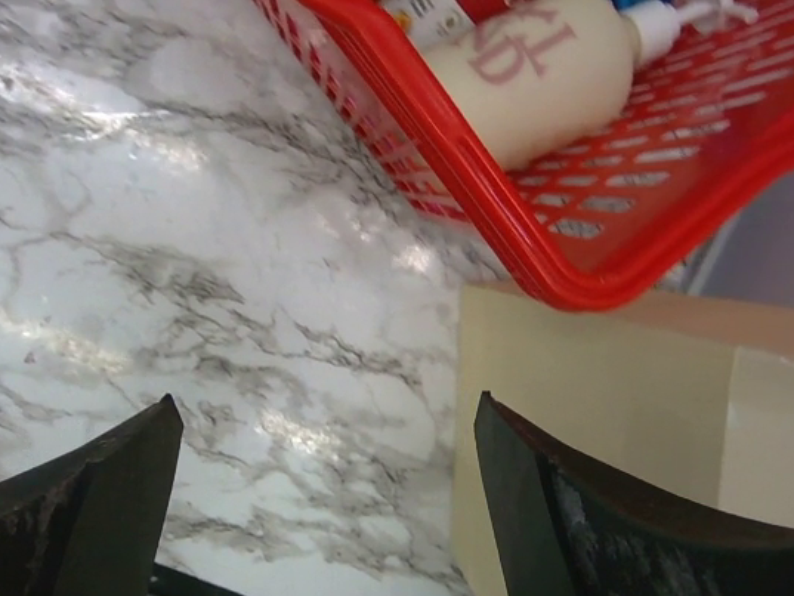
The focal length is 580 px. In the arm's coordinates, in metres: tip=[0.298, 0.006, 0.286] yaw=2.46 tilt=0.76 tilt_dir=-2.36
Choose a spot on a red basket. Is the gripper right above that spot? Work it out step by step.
Red basket: pixel (590, 224)
Going straight down, the gripper lands at: (302, 317)
Offset right in the image ≈ 0.110 m
Offset up in the image ≈ 0.052 m
Image right, in the arm's axes = (cos(yaw), sin(yaw)) = (cos(2.46), sin(2.46)) = (-0.777, 0.630)
Image up, in the arm's axes = (-sin(yaw), cos(yaw)) = (-0.630, -0.777)
Move = offset right × image right + offset up × image up = 0.110 × (-0.777, 0.630) + 0.052 × (-0.630, -0.777) = (-0.118, 0.029) m
New position = tip + move = (0.298, 0.006) + (-0.118, 0.029) = (0.180, 0.035) m
Length of the move = √((-0.118)² + 0.029²) = 0.122 m
Lined up (within 0.02 m)? 0.122 ≥ 0.02, so no
